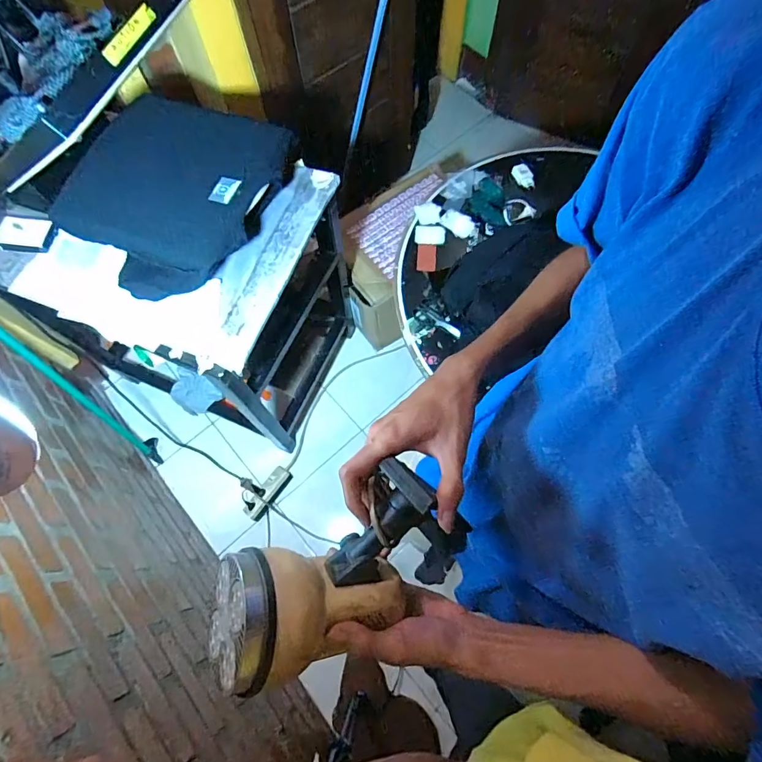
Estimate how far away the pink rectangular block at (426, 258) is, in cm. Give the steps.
Edges: (426, 244), (426, 272)
Real size ≈ 7.9 cm
Size in the image = 272 - 244 = 28 px
Focal length ≈ 430 px
Depth = focal length · real size / size in the image = 430 · 7.9 / 28 = 121.3 cm
